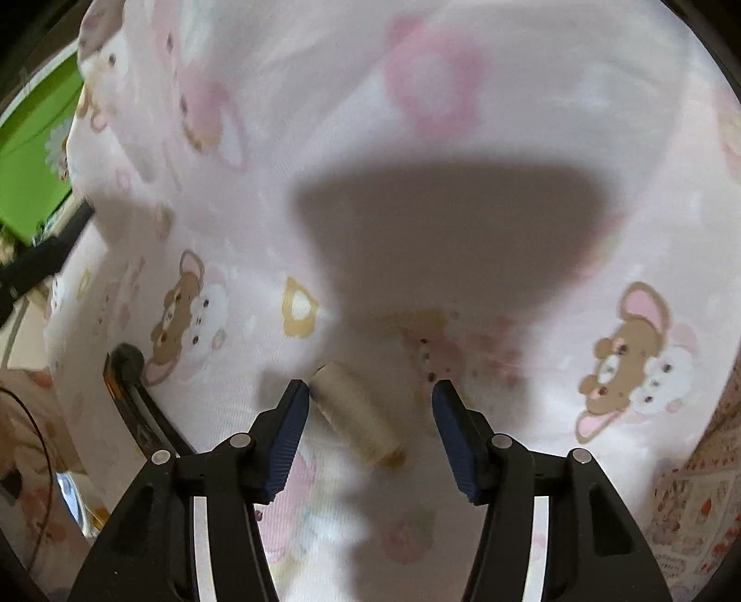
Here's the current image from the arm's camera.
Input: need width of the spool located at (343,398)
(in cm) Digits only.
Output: 2.2
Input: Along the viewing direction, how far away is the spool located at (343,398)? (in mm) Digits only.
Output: 122
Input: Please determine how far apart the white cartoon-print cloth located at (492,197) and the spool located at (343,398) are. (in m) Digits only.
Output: 0.100
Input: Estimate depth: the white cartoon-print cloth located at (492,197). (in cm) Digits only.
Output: 5.6
